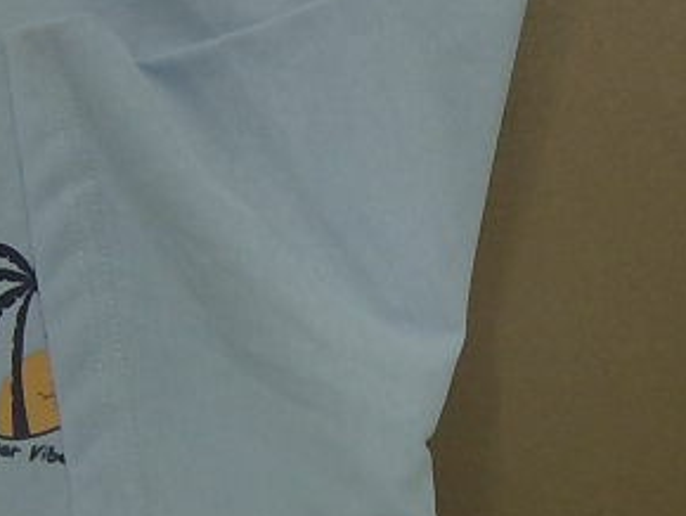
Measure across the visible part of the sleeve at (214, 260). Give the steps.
Actual span ≈ 13.1 cm
Endpoints: (30, 244), (466, 282)
Apparent span = √((466 - 30)² + (282 - 244)²) = 438 px
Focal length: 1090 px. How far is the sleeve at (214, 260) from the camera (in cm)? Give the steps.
Distance = focal length · actual span / apparent span = 1090 · 13.1 / 438 = 32.6 cm
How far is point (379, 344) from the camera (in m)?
0.329
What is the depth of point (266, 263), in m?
0.330
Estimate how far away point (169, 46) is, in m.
0.331
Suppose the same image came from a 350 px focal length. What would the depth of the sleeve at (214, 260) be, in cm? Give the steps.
Distance = focal length · actual span / apparent span = 350 · 13.1 / 438 = 10.5 cm
